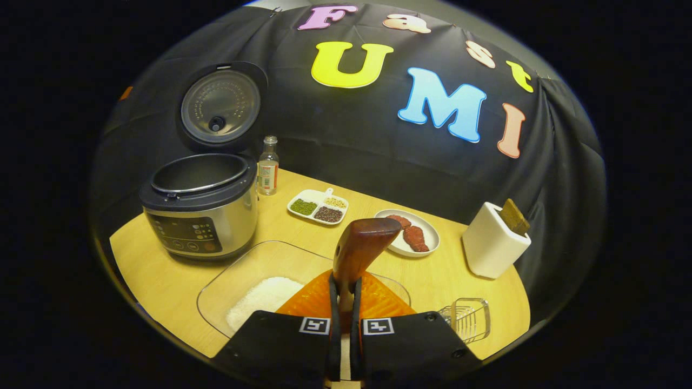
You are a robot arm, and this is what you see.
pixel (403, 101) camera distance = 21in
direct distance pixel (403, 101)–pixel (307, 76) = 15in
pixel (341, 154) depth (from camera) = 26in
